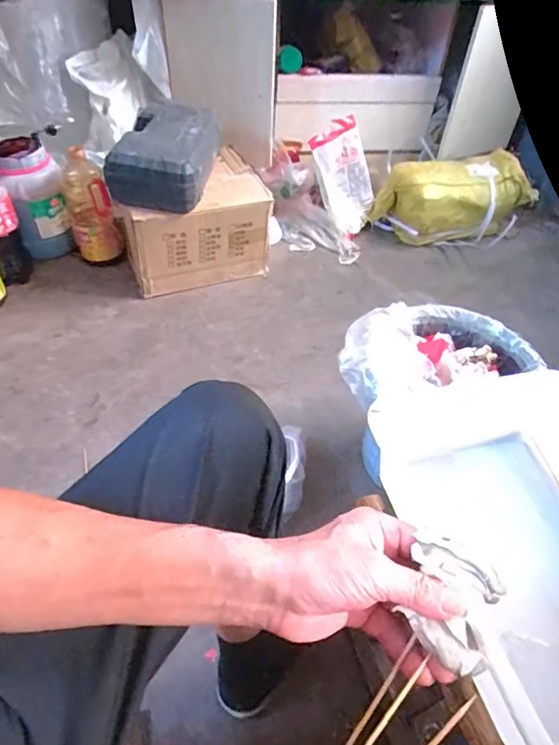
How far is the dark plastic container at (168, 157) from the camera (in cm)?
106.9
